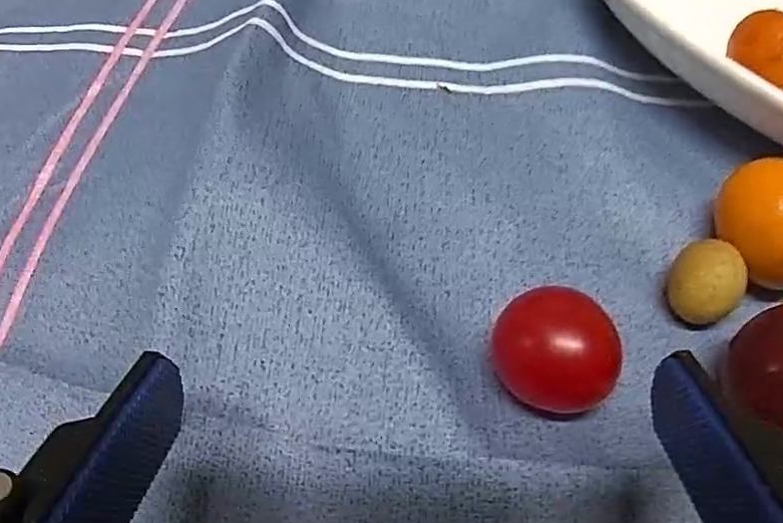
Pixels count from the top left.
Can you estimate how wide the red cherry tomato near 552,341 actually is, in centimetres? 3.0 cm
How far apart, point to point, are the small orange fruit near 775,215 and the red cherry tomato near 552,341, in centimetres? 7.6 cm
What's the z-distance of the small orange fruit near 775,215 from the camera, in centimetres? 14.8 cm
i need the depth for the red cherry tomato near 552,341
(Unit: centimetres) 12.8 cm
